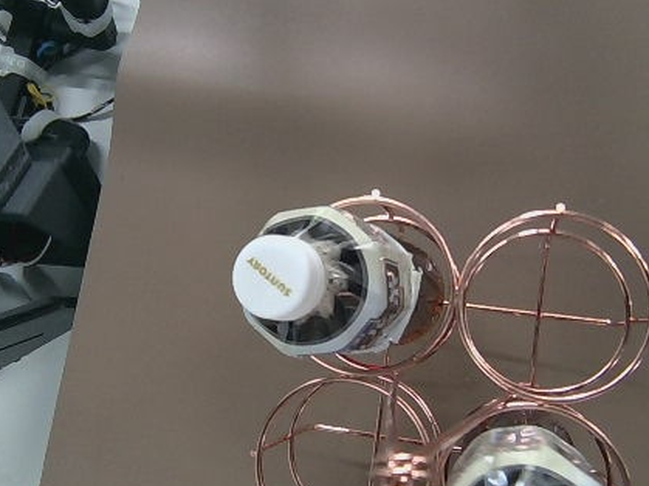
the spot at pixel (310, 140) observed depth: 51 centimetres.
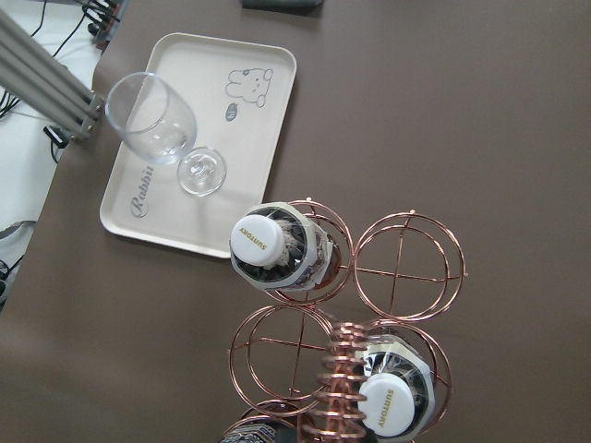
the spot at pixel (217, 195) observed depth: 59 centimetres.
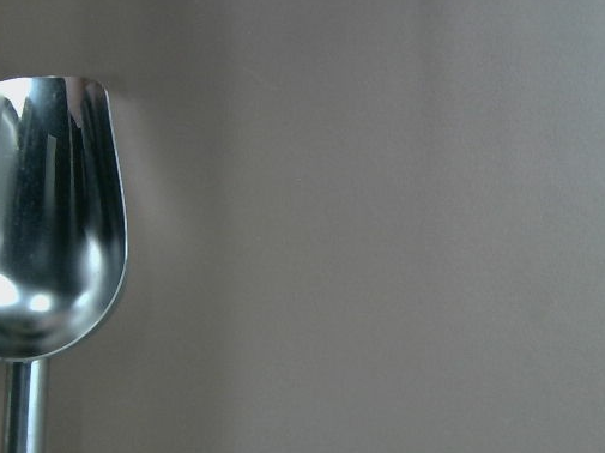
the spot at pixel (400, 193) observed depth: 31 centimetres.
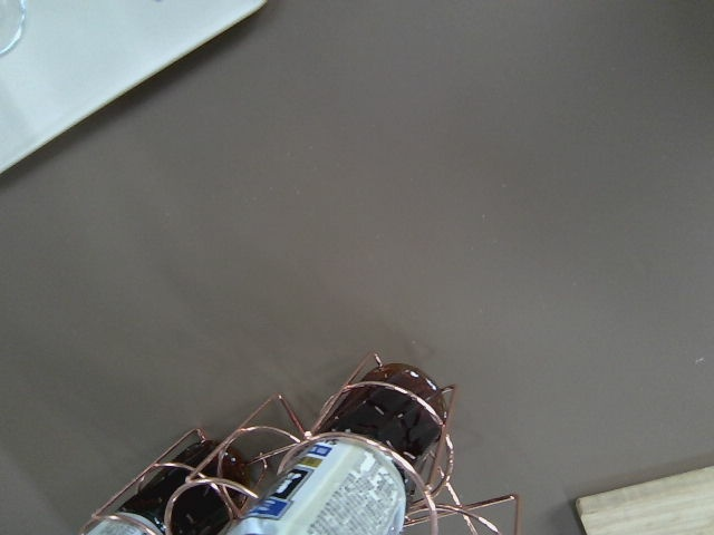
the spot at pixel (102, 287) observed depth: 40 centimetres.
